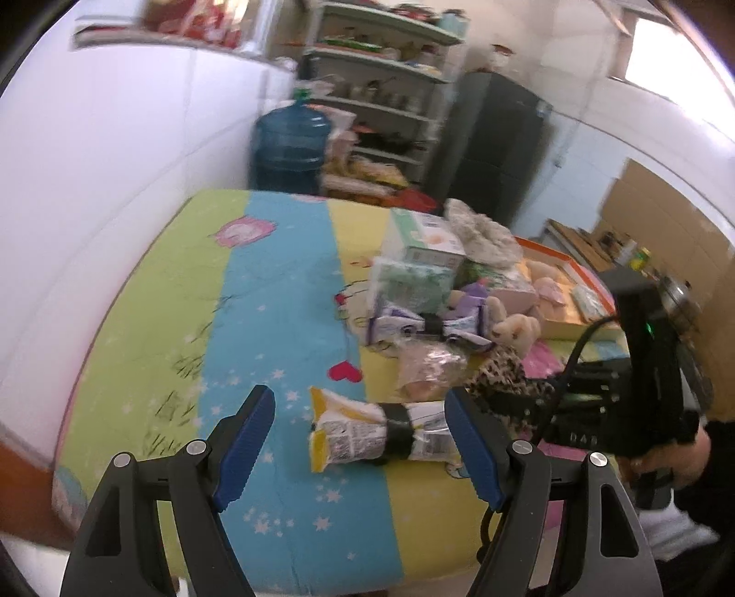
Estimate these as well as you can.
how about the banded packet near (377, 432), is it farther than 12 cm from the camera yes
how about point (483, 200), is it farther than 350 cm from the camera no
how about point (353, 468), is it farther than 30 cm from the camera no
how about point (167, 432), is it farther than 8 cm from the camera yes
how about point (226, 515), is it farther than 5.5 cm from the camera yes
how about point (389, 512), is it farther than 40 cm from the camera no
